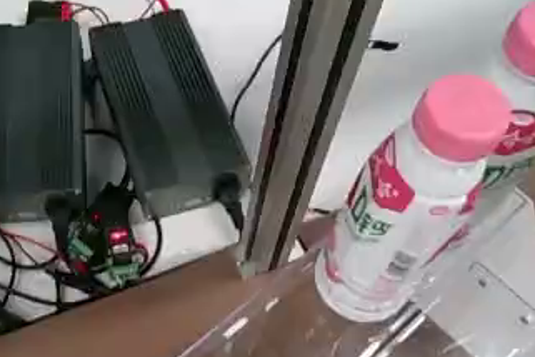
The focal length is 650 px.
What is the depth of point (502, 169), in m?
0.37
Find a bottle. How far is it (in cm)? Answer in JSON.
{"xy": [420, 177], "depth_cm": 31.3}
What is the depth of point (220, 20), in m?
0.86
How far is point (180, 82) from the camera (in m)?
0.73
